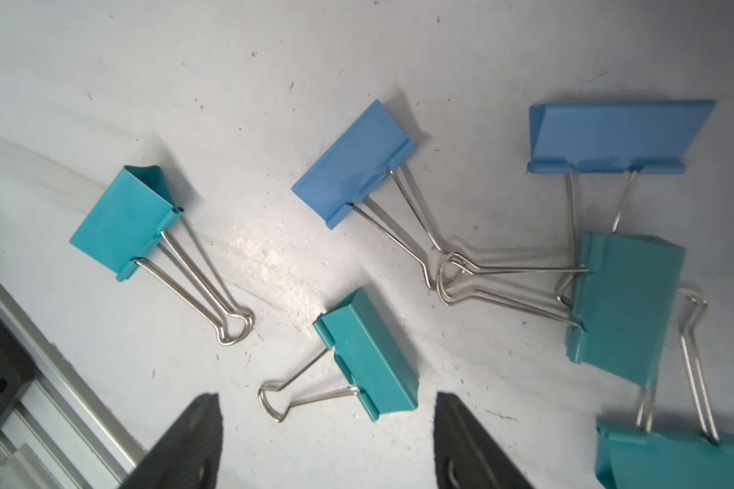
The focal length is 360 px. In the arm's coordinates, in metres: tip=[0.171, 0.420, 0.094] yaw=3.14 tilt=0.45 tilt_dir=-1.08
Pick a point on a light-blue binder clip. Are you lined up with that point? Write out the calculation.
Light-blue binder clip: pixel (134, 216)
Spot straight below the gripper: (360, 325)
Error right in the picture ≈ -0.112 m
Error up in the picture ≈ 0.042 m
Picture right, in the arm's axes = (cos(yaw), sin(yaw)) = (cos(3.14), sin(3.14)) = (-1.000, 0.002)
Picture up, in the arm's axes = (-sin(yaw), cos(yaw)) = (-0.002, -1.000)
Move = error right * picture right + error up * picture up = -0.112 * (-1.000, 0.002) + 0.042 * (-0.002, -1.000) = (0.112, -0.042) m
Target = tip + move = (0.171, 0.420) + (0.112, -0.042) = (0.283, 0.378) m
Length of the move = sqrt(0.112^2 + (-0.042)^2) = 0.120 m
Lined up (within 0.02 m)? 0.120 >= 0.02, so no
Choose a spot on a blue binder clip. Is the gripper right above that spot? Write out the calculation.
Blue binder clip: pixel (377, 370)
Spot straight below the gripper: (360, 325)
Error right in the picture ≈ 0.007 m
Error up in the picture ≈ -0.019 m
Picture right, in the arm's axes = (cos(yaw), sin(yaw)) = (cos(3.14), sin(3.14)) = (-1.000, 0.002)
Picture up, in the arm's axes = (-sin(yaw), cos(yaw)) = (-0.002, -1.000)
Move = error right * picture right + error up * picture up = 0.007 * (-1.000, 0.002) + (-0.019) * (-0.002, -1.000) = (-0.007, 0.019) m
Target = tip + move = (0.171, 0.420) + (-0.007, 0.019) = (0.164, 0.439) m
Length of the move = sqrt((-0.007)^2 + 0.019^2) = 0.02025 m
Lined up (within 0.02 m)? 0.02025 >= 0.02, so no
